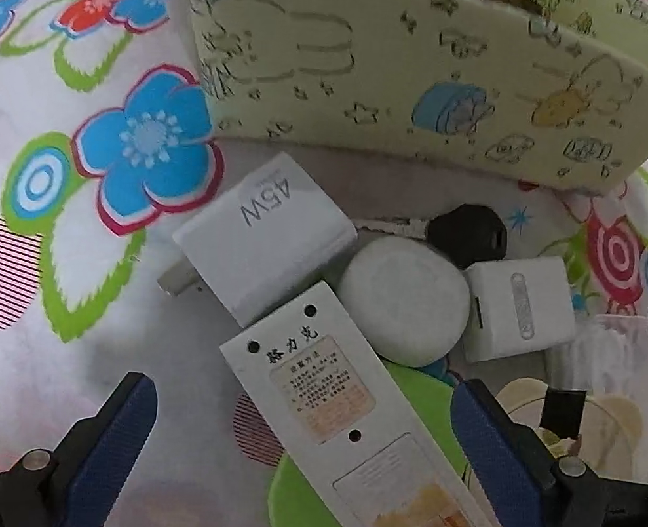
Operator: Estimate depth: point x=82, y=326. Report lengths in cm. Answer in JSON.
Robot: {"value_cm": 15.2}
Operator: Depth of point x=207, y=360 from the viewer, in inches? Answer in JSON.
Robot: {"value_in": 6.1}
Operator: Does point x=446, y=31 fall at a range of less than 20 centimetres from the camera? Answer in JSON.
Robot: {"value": true}
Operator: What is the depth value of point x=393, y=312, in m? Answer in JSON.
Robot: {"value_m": 0.148}
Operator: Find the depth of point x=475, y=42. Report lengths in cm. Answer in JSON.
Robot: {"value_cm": 10.4}
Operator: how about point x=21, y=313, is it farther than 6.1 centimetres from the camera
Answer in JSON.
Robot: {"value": true}
